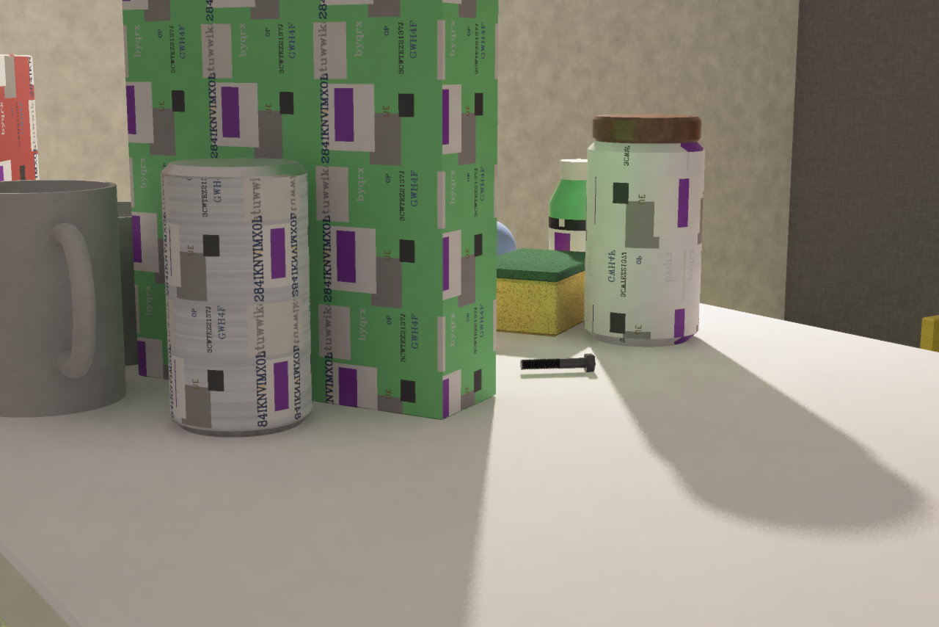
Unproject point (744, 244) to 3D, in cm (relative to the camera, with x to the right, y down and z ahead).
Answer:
(106.6, -26.5, 508.4)

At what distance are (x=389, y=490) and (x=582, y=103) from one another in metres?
4.14

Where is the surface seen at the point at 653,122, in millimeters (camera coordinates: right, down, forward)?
(107, -111, 764)

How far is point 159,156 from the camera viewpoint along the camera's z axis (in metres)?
0.68

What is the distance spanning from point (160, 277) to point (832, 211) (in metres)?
4.59

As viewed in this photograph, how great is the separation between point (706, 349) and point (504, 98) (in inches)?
144.57

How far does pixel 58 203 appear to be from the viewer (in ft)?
2.02

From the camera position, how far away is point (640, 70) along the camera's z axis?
4675 mm

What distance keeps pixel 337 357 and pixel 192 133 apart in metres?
0.14

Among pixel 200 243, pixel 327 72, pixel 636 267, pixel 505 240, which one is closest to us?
pixel 200 243

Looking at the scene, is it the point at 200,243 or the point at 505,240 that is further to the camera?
the point at 505,240

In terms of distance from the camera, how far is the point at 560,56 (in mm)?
4478

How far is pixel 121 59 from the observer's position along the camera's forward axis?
3.68 m

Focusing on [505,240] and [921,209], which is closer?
[505,240]

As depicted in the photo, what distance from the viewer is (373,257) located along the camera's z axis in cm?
62.9

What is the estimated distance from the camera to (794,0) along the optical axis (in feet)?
16.48

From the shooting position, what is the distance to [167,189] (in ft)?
1.92
